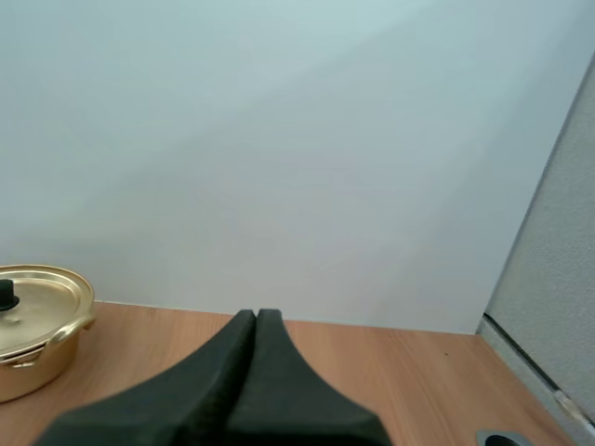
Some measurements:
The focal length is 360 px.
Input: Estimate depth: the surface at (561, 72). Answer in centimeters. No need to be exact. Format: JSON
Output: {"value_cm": 46}
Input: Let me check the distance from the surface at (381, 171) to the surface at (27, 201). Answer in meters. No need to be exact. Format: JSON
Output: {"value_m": 0.47}
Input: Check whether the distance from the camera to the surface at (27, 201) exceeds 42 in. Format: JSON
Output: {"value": false}
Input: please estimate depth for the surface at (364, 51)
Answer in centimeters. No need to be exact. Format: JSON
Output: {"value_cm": 43}
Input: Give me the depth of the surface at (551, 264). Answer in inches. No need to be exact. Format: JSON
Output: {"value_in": 19}
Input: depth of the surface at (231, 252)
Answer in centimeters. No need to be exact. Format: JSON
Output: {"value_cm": 52}
